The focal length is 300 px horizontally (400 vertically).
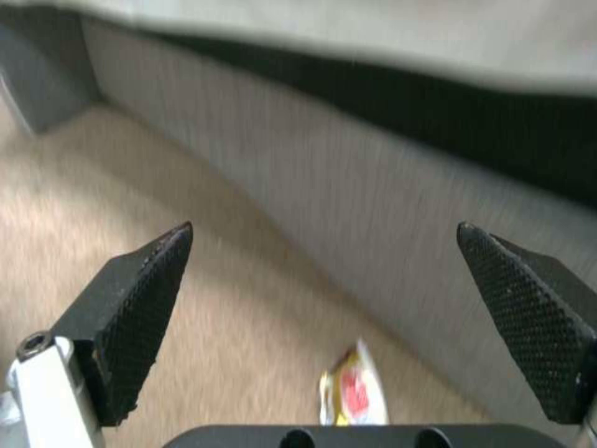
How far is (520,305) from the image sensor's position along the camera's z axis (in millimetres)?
89

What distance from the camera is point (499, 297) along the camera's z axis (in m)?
0.099

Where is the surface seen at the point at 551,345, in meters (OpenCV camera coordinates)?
(0.065, 0.023, 0.078)

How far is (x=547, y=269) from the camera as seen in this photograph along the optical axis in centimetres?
8.8

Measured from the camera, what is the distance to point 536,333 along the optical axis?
83 millimetres

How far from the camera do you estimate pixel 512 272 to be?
92 mm

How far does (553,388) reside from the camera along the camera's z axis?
7.8 centimetres

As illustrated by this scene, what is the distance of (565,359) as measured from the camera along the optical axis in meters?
0.074

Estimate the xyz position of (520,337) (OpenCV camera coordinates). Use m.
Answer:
(0.066, 0.025, 0.089)

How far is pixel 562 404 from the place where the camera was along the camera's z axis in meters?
0.075

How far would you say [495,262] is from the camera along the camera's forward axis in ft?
0.328
